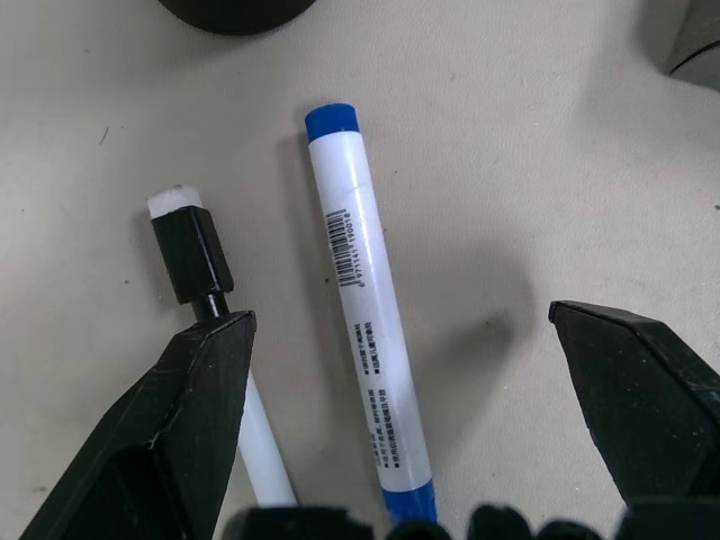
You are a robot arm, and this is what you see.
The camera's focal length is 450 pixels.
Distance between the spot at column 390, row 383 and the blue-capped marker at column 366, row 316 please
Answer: 0.7 inches.
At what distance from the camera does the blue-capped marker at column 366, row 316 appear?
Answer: 4.2 inches.
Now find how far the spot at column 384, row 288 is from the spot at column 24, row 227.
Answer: 4.1 inches.
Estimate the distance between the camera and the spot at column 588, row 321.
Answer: 3.5 inches.
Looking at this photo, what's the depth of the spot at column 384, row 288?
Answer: 4.3 inches.
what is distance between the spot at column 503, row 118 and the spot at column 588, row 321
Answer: 2.3 inches.
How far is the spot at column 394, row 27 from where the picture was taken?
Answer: 4.6 inches.
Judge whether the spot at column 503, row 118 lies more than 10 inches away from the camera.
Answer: No.
